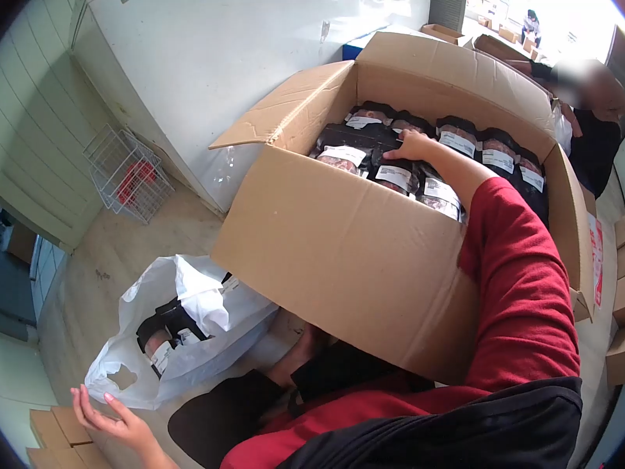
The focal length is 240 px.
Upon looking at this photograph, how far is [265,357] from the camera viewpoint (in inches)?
22.96

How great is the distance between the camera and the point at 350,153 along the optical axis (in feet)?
1.531

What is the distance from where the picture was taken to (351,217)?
31.4 cm

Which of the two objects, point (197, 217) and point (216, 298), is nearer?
point (216, 298)

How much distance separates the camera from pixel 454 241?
277 mm

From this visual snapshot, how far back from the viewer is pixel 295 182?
342mm

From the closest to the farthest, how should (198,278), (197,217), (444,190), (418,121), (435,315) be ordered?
(435,315) < (198,278) < (444,190) < (418,121) < (197,217)

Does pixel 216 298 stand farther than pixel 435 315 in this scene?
Yes

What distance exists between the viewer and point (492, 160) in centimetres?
43.4

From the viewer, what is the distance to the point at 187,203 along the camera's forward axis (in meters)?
0.855

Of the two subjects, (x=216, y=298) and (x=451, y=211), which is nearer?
(x=216, y=298)

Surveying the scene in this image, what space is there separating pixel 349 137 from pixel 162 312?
0.664 metres

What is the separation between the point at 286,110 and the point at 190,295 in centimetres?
37.3

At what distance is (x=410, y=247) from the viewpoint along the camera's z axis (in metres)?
0.289

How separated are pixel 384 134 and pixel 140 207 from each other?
3.271 ft

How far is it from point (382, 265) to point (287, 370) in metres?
0.427

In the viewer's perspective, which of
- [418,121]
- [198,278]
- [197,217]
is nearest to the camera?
[198,278]

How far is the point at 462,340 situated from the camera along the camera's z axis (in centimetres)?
24.1

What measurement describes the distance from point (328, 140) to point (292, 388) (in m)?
0.611

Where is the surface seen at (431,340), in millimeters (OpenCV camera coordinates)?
(151, 135, 258)

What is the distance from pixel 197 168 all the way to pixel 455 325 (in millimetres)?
649

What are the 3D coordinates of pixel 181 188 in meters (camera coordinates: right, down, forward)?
(-0.546, -0.192, 0.883)

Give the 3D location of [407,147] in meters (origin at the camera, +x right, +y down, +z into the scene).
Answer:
(0.179, -0.164, 0.408)
